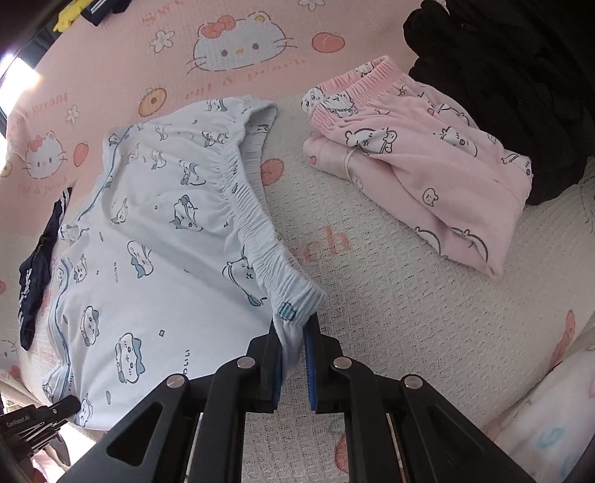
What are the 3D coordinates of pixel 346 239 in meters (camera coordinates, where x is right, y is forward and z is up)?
(0.033, 0.157, 0.009)

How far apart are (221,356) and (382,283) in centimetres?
11.3

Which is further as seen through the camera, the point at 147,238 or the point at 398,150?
the point at 147,238

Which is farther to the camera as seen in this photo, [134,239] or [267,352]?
[134,239]

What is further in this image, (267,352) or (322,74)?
(322,74)

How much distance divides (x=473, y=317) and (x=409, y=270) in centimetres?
5.9

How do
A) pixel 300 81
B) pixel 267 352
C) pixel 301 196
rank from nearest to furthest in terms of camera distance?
pixel 267 352 < pixel 301 196 < pixel 300 81

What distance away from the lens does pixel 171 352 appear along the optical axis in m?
0.13

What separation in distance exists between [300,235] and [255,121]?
0.15 meters

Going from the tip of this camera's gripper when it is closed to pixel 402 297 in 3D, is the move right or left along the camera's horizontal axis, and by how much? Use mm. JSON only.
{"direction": "right", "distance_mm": 66}

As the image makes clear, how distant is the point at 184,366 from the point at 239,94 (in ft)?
1.08

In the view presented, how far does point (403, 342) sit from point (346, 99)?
184 mm

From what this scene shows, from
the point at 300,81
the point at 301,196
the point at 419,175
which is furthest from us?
the point at 300,81

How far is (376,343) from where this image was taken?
0.422 ft

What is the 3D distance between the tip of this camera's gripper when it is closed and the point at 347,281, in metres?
0.04

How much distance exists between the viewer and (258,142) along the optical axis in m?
0.21

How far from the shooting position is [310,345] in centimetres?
8.9

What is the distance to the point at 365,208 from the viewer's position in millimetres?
163

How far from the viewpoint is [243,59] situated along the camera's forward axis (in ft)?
1.01

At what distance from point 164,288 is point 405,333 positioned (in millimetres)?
175

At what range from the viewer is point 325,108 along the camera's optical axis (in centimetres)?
15.7

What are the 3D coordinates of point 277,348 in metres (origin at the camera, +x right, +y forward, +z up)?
(-0.009, 0.087, -0.039)

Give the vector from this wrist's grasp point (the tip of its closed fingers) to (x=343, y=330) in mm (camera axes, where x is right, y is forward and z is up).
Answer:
(27, 7, -13)

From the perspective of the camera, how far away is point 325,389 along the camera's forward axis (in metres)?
0.07

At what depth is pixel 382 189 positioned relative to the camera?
14.7 centimetres

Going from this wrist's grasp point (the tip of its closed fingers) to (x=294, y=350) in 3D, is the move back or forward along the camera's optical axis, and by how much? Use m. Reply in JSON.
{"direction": "back", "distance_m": 0.030}

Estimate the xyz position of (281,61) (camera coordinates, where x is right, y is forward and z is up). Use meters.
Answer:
(-0.029, 0.294, 0.330)
